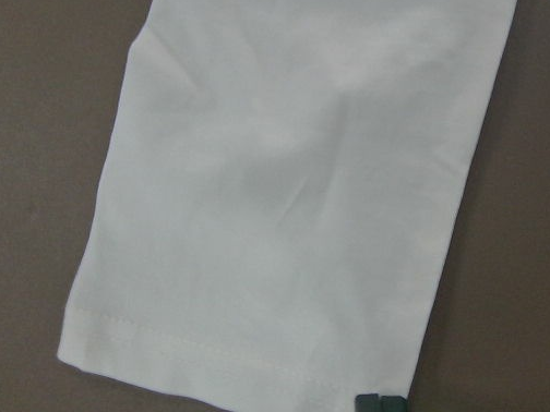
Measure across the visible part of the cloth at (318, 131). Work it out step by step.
Real size ≈ 12.6 cm
Endpoints: (124, 80), (467, 171)
Apparent size = √((467 - 124)² + (171 - 80)²) = 355 px
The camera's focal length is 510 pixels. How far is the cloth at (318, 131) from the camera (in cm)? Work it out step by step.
Depth = focal length · real size / apparent size = 510 · 12.6 / 355 = 18.1 cm
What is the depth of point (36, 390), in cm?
17.7
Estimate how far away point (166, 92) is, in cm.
18.2
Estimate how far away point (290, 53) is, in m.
0.18
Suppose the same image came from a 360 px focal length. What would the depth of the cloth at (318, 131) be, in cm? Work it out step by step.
Depth = focal length · real size / apparent size = 360 · 12.6 / 355 = 12.8 cm
